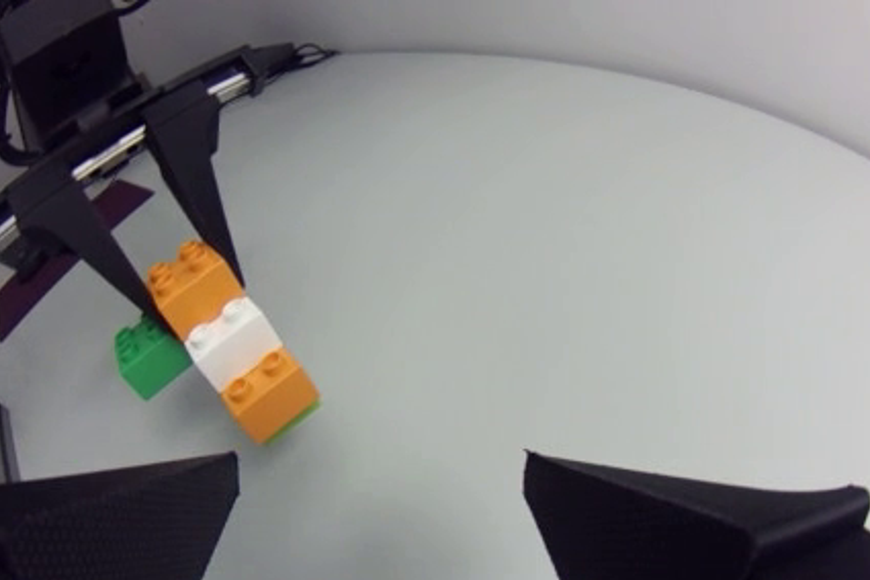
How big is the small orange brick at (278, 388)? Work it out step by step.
Physical span ~ 3.0 cm
Endpoints: (238, 419), (301, 371)
Apparent span = sqrt((301 - 238)**2 + (419 - 371)**2) = 79 px
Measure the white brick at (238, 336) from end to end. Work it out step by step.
Physical span ~ 3.1 cm
Endpoints: (199, 366), (265, 317)
Apparent span = sqrt((265 - 199)**2 + (366 - 317)**2) = 82 px
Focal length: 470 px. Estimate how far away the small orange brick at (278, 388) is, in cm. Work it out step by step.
Depth = focal length * physical span / apparent span = 470 * 3.0 / 79 = 17.8 cm
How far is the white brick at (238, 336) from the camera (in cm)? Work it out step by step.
Depth = focal length * physical span / apparent span = 470 * 3.1 / 82 = 17.8 cm
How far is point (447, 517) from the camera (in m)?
0.233
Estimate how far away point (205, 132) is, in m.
0.163
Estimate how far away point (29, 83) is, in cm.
10.6
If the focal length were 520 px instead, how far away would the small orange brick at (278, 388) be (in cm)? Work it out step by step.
Depth = focal length * physical span / apparent span = 520 * 3.0 / 79 = 19.7 cm
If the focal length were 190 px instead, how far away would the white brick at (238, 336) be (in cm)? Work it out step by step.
Depth = focal length * physical span / apparent span = 190 * 3.1 / 82 = 7.2 cm
